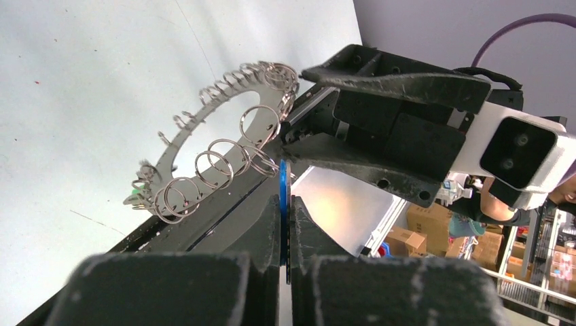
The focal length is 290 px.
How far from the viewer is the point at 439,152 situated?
0.213 meters

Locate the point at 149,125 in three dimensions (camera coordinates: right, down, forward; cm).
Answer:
(-19.1, -5.2, 39.7)

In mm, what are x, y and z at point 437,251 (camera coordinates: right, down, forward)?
(1337, 799, 2630)

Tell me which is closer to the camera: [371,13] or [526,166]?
[526,166]

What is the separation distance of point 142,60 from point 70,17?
81mm

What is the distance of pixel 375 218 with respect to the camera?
0.932 meters

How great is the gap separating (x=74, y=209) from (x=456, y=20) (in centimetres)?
77.4

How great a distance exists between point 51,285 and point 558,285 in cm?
397.1

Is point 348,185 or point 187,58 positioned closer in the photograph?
point 187,58

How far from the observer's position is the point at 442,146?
212 mm

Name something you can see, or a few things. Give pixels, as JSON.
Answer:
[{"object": "key", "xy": [283, 179]}]

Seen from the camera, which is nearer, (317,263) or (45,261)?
(317,263)

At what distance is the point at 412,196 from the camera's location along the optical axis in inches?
8.50

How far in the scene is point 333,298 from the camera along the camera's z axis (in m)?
0.031

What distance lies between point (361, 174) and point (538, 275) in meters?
3.875

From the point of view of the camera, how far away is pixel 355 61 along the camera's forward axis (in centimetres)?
21.8

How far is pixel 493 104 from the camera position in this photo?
0.203m

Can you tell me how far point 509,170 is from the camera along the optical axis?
198mm
